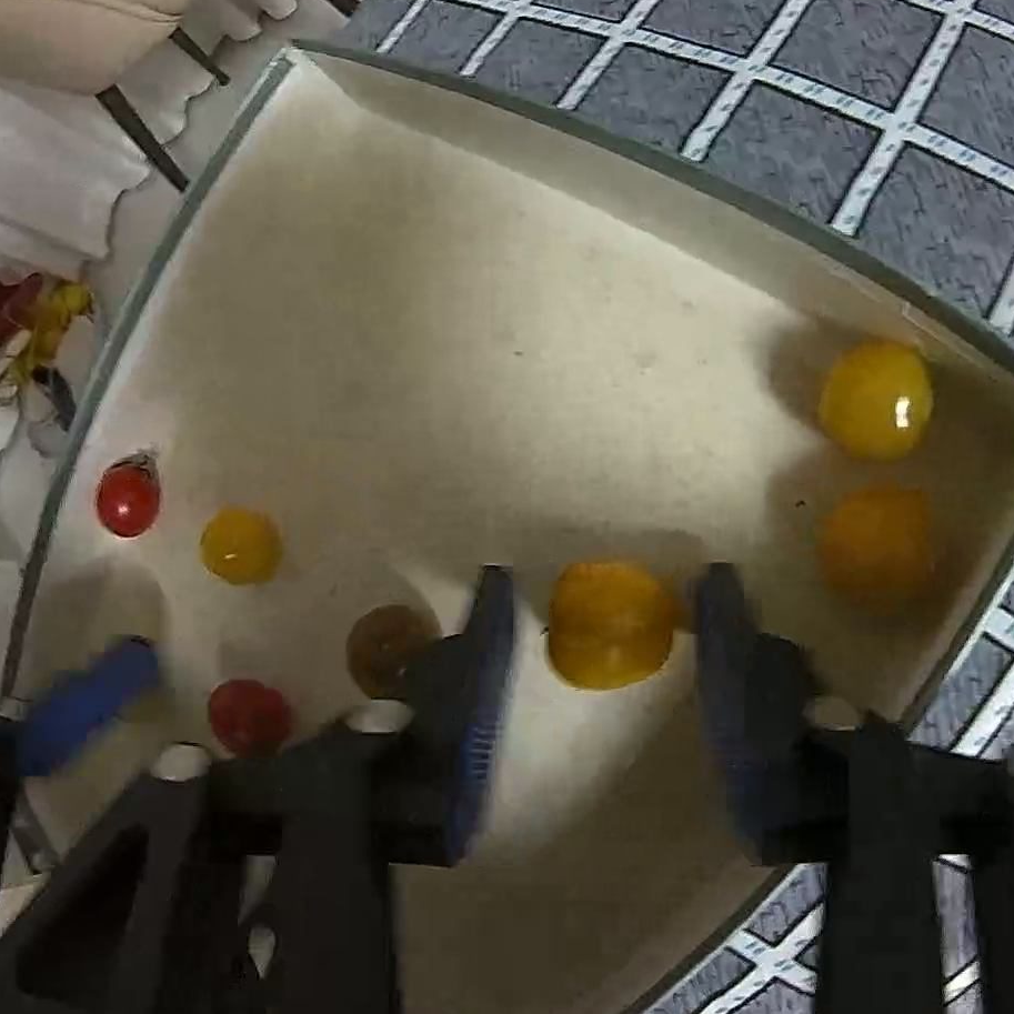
Pick the farther one: the yellow fruit or the shallow cream-lined cardboard box.

The shallow cream-lined cardboard box

I'm curious how wide the yellow fruit is. In inches, please. No need to be exact.

1 inch

Can you measure the yellow fruit at (610,623) to the checked bench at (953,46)? In inches, please. No need to be exact.

6 inches

